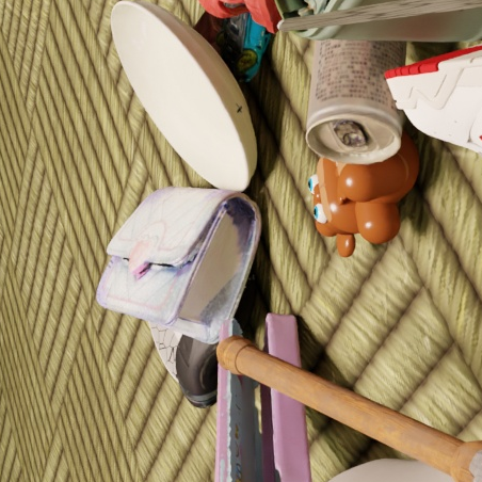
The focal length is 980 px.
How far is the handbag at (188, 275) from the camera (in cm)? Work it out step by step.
Edges: (202, 188), (156, 326)
True span across the line of sight ~ 12.6 cm
Span in pixels = sqrt((202 - 156)**2 + (326 - 188)**2) = 145 px
Distance from the camera = focal length * true span / span in pixels = 980 * 12.6 / 145 = 85.2 cm
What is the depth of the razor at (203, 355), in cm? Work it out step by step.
Edges: (253, 271), (197, 407)
True span across the line of sight ~ 13.0 cm
Span in pixels = sqrt((253 - 197)**2 + (407 - 271)**2) = 147 px
Distance from the camera = focal length * true span / span in pixels = 980 * 13.0 / 147 = 86.7 cm
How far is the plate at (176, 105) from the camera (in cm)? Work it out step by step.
Edges: (118, 2), (252, 177)
True span across the line of sight ~ 18.2 cm
Span in pixels = sqrt((252 - 118)**2 + (177 - 2)**2) = 220 px
Distance from the camera = focal length * true span / span in pixels = 980 * 18.2 / 220 = 81.1 cm
